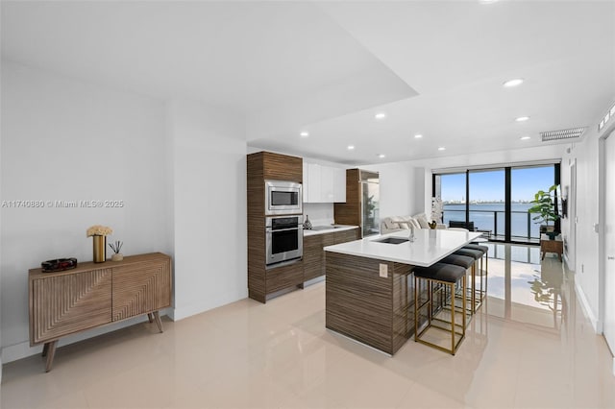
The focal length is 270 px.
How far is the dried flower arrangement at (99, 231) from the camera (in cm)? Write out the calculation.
Opposite edges: (86, 231), (112, 230)
Actual size ≈ 25.3 cm
Size in the image = √((112 - 86)² + (231 - 230)²) = 26 px
Distance from the camera = focal length · actual size / size in the image = 270 · 25.3 / 26 = 262.7 cm
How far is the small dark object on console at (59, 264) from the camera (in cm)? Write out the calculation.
Opposite edges: (40, 267), (77, 262)
Actual size ≈ 32.6 cm
Size in the image = √((77 - 40)² + (267 - 262)²) = 37 px
Distance from the camera = focal length · actual size / size in the image = 270 · 32.6 / 37 = 237.9 cm
